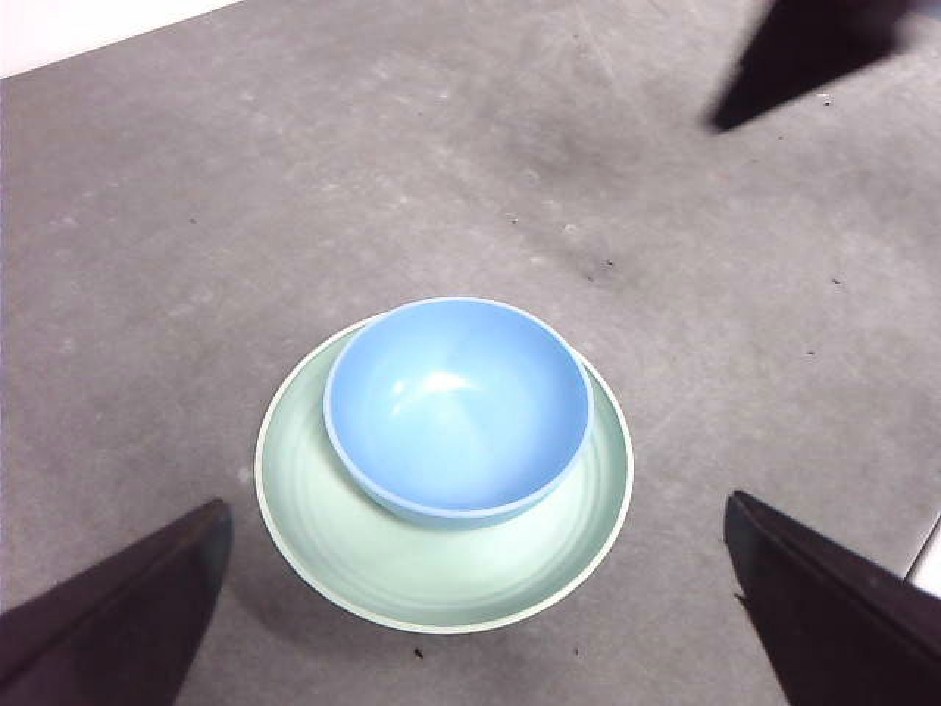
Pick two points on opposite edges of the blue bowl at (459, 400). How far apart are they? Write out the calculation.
Actual size ≈ 13.2 cm
Edge pixels: (368, 492), (546, 327)
Apparent size = √((546 − 368)² + (492 − 327)²) = 243 px
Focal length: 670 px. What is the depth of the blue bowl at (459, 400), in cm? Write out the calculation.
Depth = focal length × actual size ÷ apparent size = 670 × 13.2 ÷ 243 = 36.4 cm
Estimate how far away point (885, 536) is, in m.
0.368
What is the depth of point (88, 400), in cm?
39.4
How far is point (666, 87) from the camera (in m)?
0.660
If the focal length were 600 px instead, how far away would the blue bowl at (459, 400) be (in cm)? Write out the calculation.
Depth = focal length × actual size ÷ apparent size = 600 × 13.2 ÷ 243 = 32.6 cm
